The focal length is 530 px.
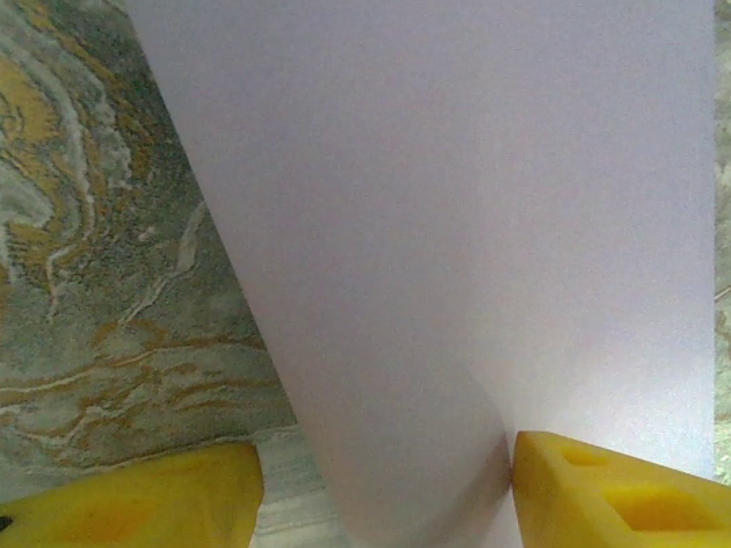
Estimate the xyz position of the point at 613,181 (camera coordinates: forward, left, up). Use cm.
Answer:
(9.3, -4.4, 1.6)

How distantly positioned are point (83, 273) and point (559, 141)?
7.5 cm

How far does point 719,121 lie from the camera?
0.328 feet

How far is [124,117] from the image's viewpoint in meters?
0.068

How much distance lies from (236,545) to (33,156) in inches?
2.68

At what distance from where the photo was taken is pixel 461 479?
0.340 ft

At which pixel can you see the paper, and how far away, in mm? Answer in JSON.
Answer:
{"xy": [445, 206], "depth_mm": 84}

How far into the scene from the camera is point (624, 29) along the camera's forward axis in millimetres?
84

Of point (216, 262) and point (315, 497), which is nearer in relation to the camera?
point (216, 262)

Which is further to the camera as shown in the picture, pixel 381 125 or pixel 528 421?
pixel 528 421

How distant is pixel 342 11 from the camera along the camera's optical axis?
0.070 meters

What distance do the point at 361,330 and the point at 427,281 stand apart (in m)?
0.013

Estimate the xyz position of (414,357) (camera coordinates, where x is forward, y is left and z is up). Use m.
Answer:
(0.091, -0.008, -0.014)

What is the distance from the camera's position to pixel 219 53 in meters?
0.067

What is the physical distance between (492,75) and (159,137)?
0.049 m

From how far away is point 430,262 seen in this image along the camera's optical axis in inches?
3.38

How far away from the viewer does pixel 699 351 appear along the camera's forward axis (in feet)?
0.383

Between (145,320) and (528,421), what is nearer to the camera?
(145,320)
